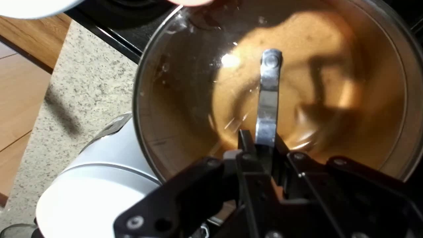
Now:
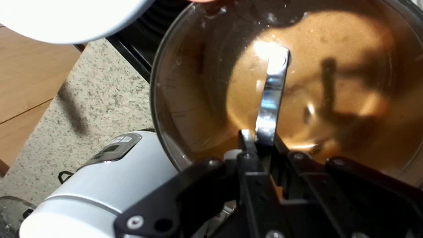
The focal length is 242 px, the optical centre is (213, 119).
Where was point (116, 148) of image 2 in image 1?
[111, 126]
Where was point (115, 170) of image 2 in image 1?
[115, 140]
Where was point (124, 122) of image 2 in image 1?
[114, 110]
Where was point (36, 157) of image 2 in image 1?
[34, 172]
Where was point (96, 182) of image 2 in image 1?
[100, 151]
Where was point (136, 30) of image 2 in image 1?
[107, 11]
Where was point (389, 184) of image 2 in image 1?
on the gripper
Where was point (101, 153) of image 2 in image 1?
[98, 135]
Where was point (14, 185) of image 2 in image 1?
[17, 211]
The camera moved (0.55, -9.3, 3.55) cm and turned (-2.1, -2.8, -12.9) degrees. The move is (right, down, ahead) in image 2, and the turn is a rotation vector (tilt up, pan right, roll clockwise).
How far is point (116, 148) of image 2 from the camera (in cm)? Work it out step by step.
Same point in image 1: (111, 126)
Lens distortion: small
Corrected for the turn = (111, 126) rotated by (2.1, 2.8, 12.9) degrees = (126, 96)
Disparity in y = 96 − 148 = -52 px
Pixels from centre = 96 − 119 = -23 px
Depth = (focal length × move down − pixels from centre × move ahead) ÷ disparity = (242 × (-9.3) − (-23) × 3.55) ÷ (-52) = (-2250.6 − (-81.65)) ÷ (-52) = -2168.95 ÷ (-52) = 41.7 cm
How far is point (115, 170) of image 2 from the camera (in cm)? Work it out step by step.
Same point in image 1: (115, 140)
Lens distortion: small
Corrected for the turn = (115, 140) rotated by (2.1, 2.8, 12.9) degrees = (127, 110)
Disparity in y = 110 − 170 = -60 px
Pixels from centre = 110 − 119 = -9 px
Depth = (focal length × move down − pixels from centre × move ahead) ÷ disparity = (242 × (-9.3) − (-9) × 3.55) ÷ (-60) = (-2250.6 − (-31.95)) ÷ (-60) = -2218.65 ÷ (-60) = 37.0 cm
